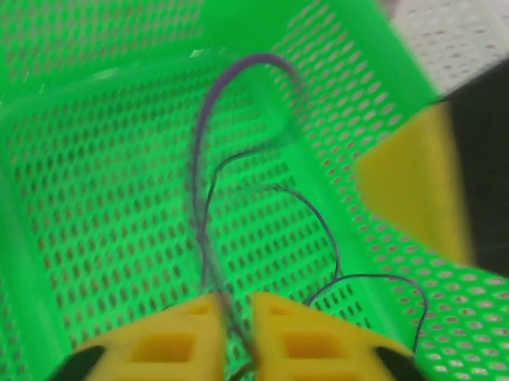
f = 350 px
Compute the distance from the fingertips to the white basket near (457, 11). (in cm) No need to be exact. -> about 24 centimeters
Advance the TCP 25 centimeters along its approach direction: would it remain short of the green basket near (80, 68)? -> no
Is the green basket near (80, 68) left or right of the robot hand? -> left
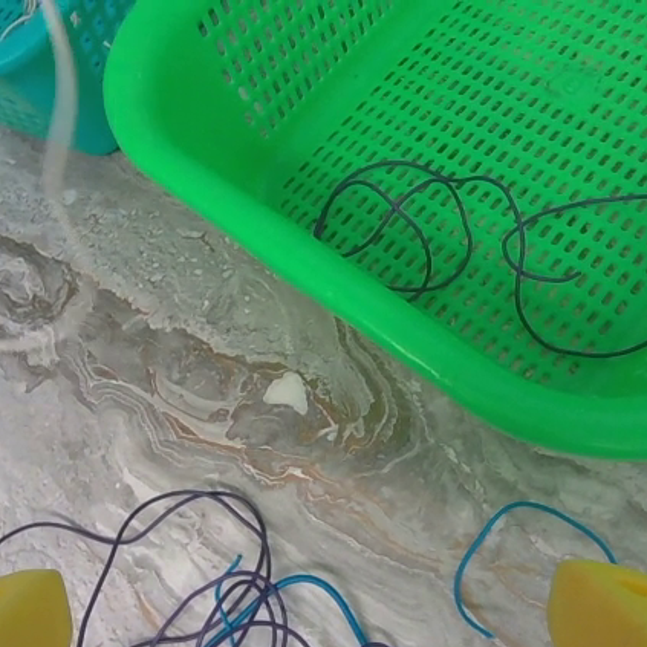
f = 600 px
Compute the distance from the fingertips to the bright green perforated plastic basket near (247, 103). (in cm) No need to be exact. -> about 25 centimeters
